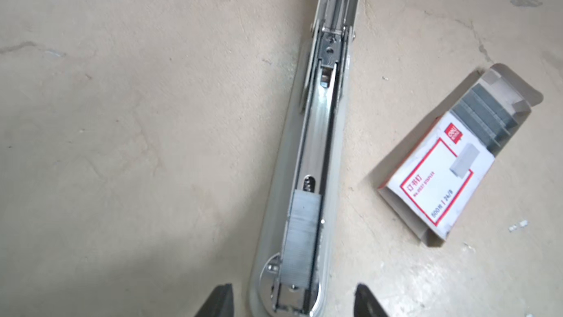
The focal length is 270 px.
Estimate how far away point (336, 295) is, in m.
0.14
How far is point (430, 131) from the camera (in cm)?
16.5
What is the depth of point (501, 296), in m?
0.15
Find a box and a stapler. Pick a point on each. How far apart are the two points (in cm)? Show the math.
Box: at (440, 178), depth ≈ 15.4 cm
Stapler: at (322, 145), depth ≈ 14.9 cm
Gap in the image plane ≈ 7.0 cm
Depth gap = 15.4 − 14.9 = 0.5 cm
Distance = √(gap in the image plane² + depth gap²) = √(7.0² + 0.5²) = 7.0 cm
